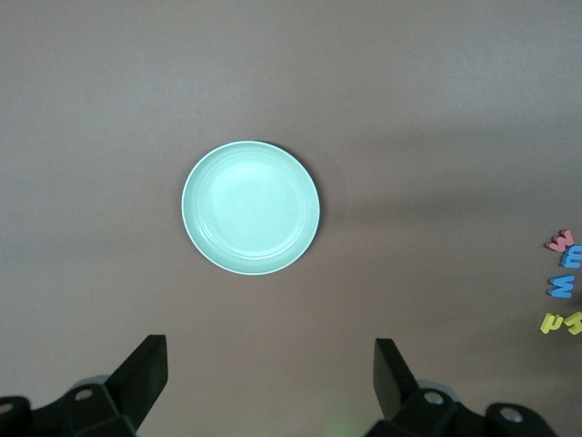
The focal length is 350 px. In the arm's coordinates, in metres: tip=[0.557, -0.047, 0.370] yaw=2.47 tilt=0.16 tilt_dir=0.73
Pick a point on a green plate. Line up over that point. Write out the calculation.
Green plate: pixel (249, 196)
Going straight down, the gripper lands at: (293, 202)
Error right in the picture ≈ -0.065 m
Error up in the picture ≈ 0.010 m
Picture right, in the arm's axes = (cos(yaw), sin(yaw)) = (cos(2.47), sin(2.47)) = (-0.783, 0.622)
Picture up, in the arm's axes = (-sin(yaw), cos(yaw)) = (-0.622, -0.783)
Move = error right · picture right + error up · picture up = -0.065 · (-0.783, 0.622) + 0.010 · (-0.622, -0.783) = (0.045, -0.048) m
New position = tip + move = (0.557, -0.047) + (0.045, -0.048) = (0.602, -0.095) m
Length of the move = √(0.045² + (-0.048)²) = 0.066 m
Lined up to begin with (within 0.02 m)? 0.066 ≥ 0.02, so no
